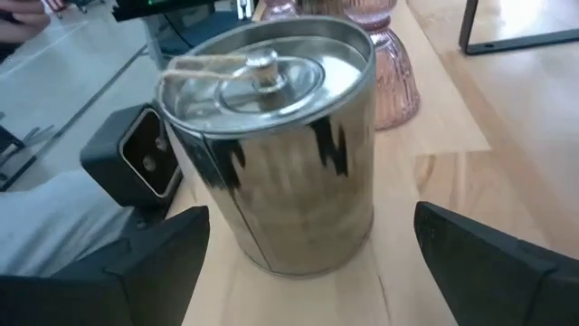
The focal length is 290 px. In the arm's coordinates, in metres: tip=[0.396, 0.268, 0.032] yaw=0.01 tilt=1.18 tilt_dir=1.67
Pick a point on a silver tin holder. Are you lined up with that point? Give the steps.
Silver tin holder: at (270, 144)
Where the gripper would land, going straight down: (314, 213)
Gap right in the picture ≈ -0.006 m
Gap up in the picture ≈ -0.005 m (measured in the arm's xy plane; from this camera angle, the point appears above the landing spot)
Picture right, in the arm's axes = (cos(yaw), sin(yaw)) = (cos(0.01), sin(0.01)) = (1.000, 0.010)
Picture up, in the arm's axes = (-sin(yaw), cos(yaw)) = (-0.010, 1.000)
Move = gap right × picture right + gap up × picture up = -0.006 × (1.000, 0.010) + (-0.005) × (-0.010, 1.000) = (-0.006, -0.005) m
New position = tip + move = (0.396, 0.268) + (-0.006, -0.005) = (0.390, 0.263) m
Distance to move = √((-0.006)² + (-0.005)²) = 0.008 m
Lined up (within 0.02 m)? 0.008 < 0.02, so yes
